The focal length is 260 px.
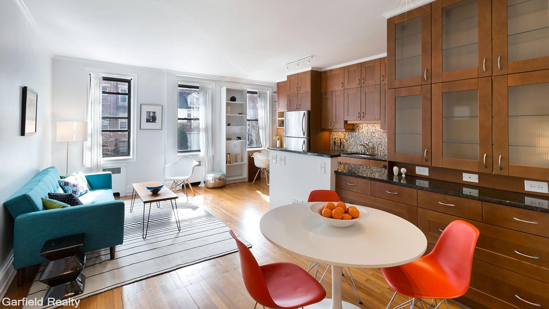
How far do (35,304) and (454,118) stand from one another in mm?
4049

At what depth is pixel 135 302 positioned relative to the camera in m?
2.19

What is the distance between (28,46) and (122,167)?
2.79 m

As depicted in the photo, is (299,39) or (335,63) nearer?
(299,39)

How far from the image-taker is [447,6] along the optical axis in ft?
8.15

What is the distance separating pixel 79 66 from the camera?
16.3 feet

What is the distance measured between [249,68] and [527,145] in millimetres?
4893

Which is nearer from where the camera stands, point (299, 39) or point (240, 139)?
point (299, 39)

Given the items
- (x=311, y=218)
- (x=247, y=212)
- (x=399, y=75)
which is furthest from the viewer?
(x=247, y=212)

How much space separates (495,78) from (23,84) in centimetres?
487

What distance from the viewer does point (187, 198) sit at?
17.6 feet

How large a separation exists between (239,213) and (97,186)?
250cm

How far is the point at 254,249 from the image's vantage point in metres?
3.17

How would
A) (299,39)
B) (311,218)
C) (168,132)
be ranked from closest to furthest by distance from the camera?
(311,218) → (299,39) → (168,132)

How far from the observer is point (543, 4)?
1.96 metres

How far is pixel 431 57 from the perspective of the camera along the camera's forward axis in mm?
2590

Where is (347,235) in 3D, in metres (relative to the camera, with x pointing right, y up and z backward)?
(0.44, -0.49, -1.56)

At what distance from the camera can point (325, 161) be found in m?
3.22

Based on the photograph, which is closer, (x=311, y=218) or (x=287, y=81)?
(x=311, y=218)

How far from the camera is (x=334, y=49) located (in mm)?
4324

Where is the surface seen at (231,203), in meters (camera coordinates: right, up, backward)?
(-0.87, -0.99, -5.15)

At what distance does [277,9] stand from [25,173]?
3.55 m

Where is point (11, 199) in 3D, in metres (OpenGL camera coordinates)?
(-2.42, -0.41, -2.37)
